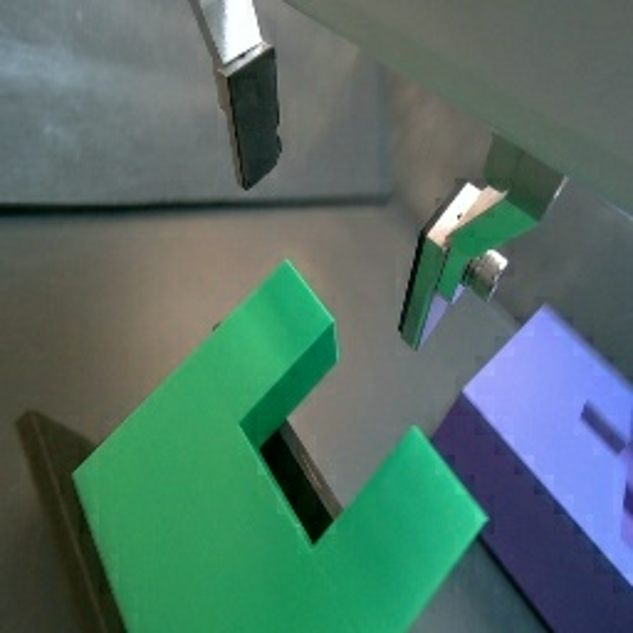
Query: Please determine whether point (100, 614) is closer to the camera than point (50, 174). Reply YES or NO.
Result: YES
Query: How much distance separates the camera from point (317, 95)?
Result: 46.3 centimeters
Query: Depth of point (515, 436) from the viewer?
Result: 22.9 centimeters
